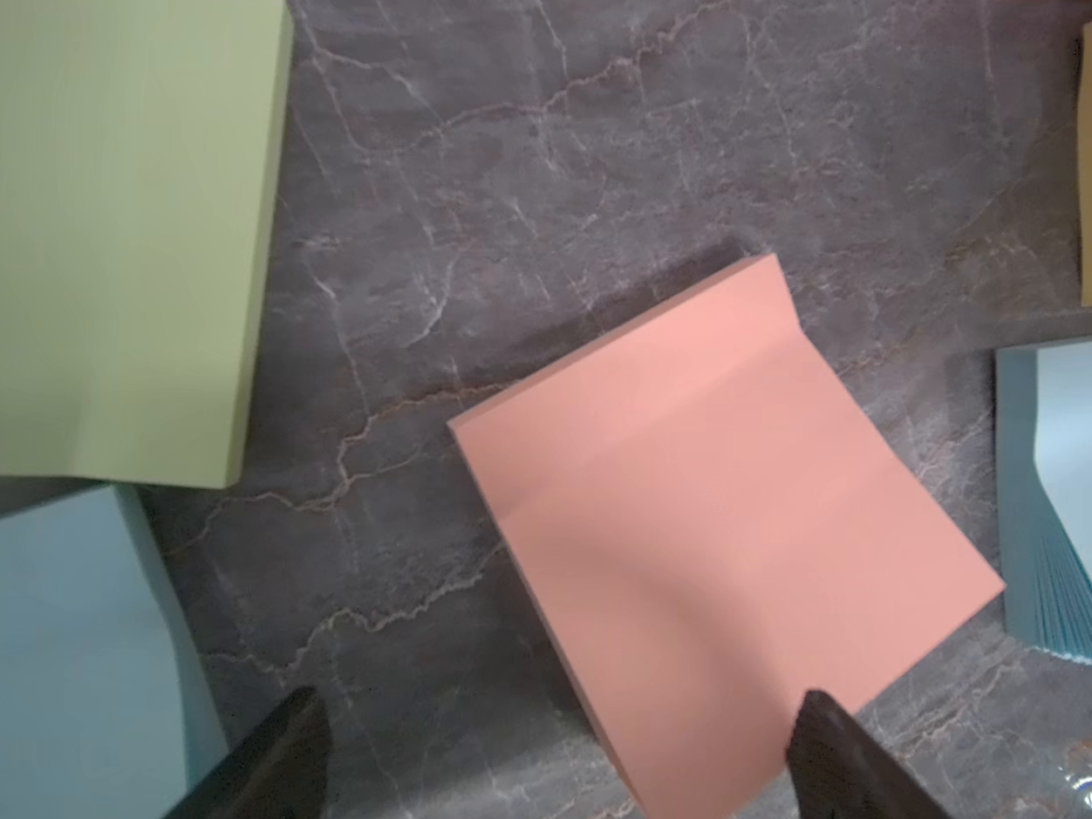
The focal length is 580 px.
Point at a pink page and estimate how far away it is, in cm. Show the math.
Pixel: (744, 562)
Opposite edges: (556, 645), (873, 425)
Span in pixels = √((873 - 556)² + (645 - 425)²) = 386 px
Physical span ≈ 7.4 cm
Depth = focal length · physical span / span in pixels = 580 · 7.4 / 386 = 11.1 cm
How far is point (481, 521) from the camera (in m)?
0.12
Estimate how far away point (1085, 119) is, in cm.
16.7
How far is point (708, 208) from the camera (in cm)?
13.1
